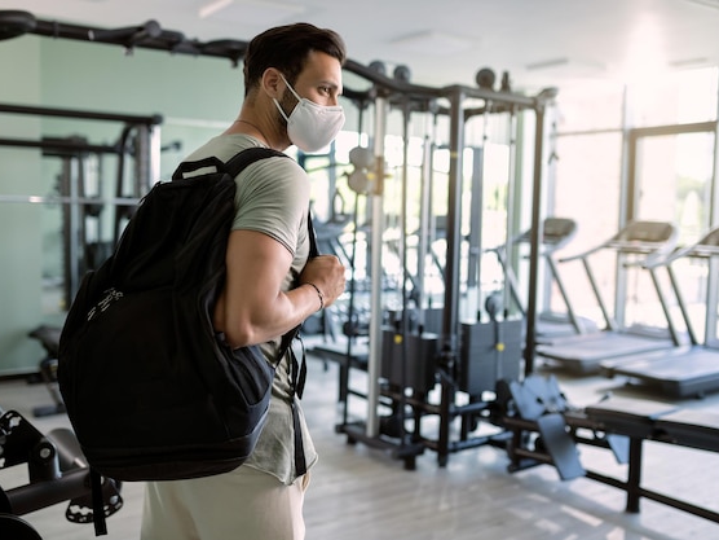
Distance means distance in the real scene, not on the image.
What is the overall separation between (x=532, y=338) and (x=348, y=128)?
4.17 meters

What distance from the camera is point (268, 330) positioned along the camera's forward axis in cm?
105

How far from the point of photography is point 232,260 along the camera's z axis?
3.36ft

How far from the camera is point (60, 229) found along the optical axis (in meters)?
6.60

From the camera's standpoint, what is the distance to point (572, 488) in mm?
3662

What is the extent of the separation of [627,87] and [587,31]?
2.80 meters

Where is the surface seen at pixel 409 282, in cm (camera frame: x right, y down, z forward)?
(48, 12, 697)

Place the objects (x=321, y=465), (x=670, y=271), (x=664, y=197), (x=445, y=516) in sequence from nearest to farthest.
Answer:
(x=445, y=516) → (x=321, y=465) → (x=670, y=271) → (x=664, y=197)

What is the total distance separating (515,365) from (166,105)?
4288mm

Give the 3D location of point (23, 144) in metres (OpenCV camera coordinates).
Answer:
(-2.53, -0.94, 5.40)

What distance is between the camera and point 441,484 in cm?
367

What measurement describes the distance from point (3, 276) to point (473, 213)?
146 inches

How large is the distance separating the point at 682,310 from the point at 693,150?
1.94 metres

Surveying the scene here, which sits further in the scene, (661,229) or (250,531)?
(661,229)

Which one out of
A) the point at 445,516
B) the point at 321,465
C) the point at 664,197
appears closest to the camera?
the point at 445,516

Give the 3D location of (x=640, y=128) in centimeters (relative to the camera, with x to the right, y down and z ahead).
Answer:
(318, -159, 821)

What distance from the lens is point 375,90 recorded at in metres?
4.03

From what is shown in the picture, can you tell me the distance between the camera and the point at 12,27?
282cm

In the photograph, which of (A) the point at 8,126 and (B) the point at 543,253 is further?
(B) the point at 543,253

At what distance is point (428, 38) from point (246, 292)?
18.1 feet

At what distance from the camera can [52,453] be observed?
249 cm

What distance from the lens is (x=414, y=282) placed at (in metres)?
4.99

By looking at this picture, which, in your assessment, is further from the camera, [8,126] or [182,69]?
[182,69]
